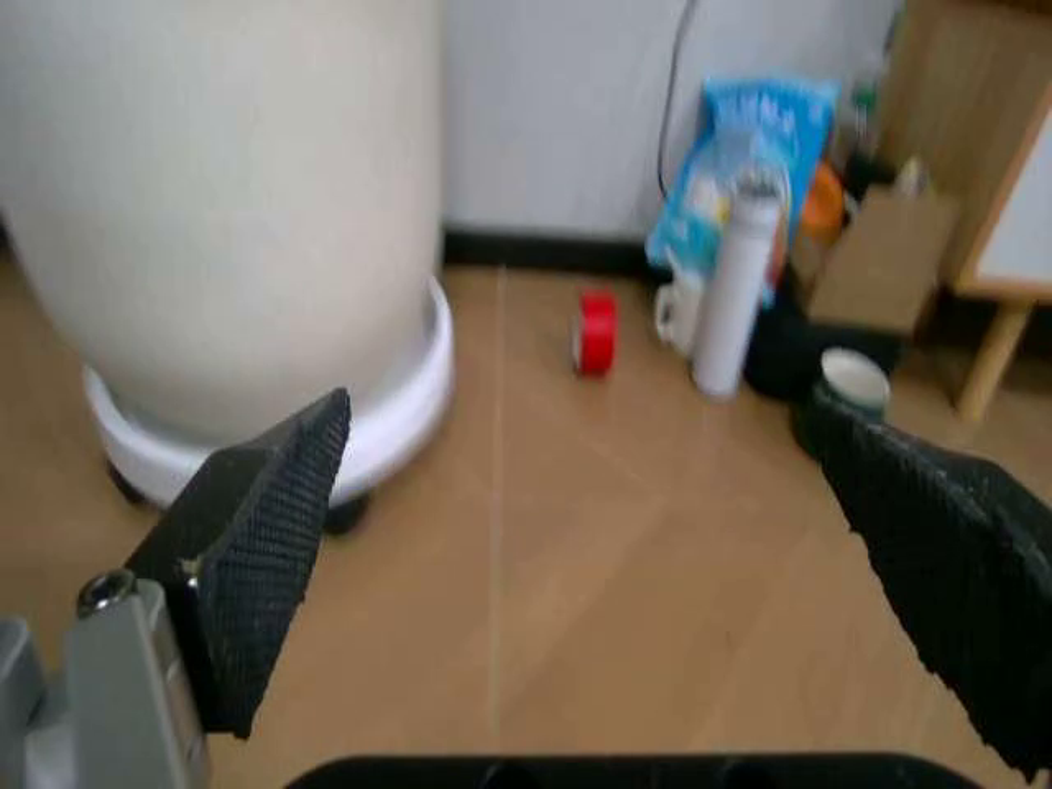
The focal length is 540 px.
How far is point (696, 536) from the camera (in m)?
0.61
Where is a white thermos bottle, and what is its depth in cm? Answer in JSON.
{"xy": [724, 288], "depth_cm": 71.6}
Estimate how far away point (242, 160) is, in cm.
37.2
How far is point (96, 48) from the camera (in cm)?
32.5
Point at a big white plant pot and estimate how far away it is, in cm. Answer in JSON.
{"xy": [216, 198], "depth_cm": 37.7}
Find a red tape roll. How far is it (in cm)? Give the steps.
Location: (595, 332)
Edge pixels: (576, 333), (617, 333)
Apparent size = 617 - 576 = 41 px
Actual size ≈ 5.8 cm
Distance from the camera = focal length × actual size / apparent size = 540 × 5.8 / 41 = 76.4 cm
